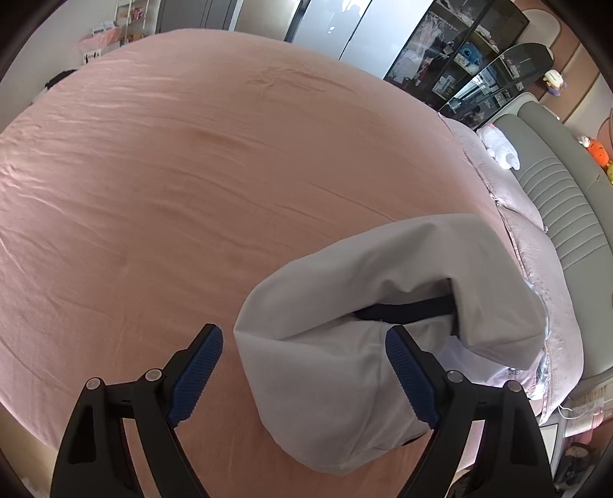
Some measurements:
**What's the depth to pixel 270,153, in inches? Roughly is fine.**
11 in

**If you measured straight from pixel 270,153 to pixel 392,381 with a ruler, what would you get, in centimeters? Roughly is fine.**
29 cm

